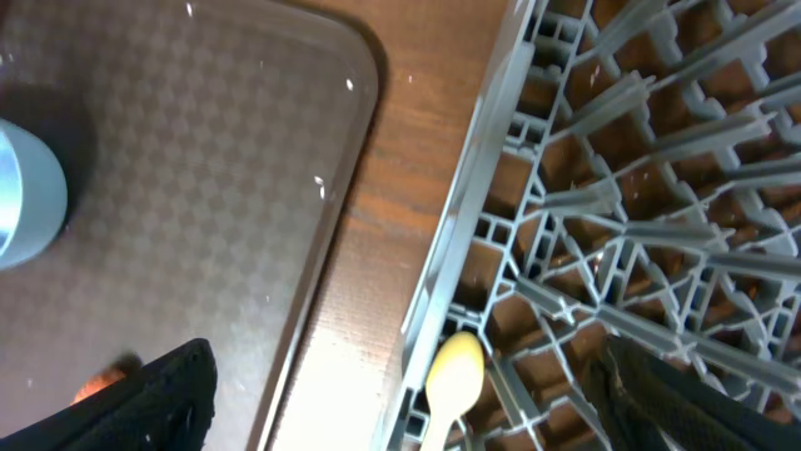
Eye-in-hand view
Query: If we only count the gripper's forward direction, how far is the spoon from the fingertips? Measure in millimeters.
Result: 110
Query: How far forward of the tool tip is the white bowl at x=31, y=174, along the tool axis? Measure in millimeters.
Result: 171
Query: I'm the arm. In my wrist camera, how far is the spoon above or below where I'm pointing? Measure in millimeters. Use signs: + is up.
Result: -115
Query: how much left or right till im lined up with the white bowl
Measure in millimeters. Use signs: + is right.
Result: -232
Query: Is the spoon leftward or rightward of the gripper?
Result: right
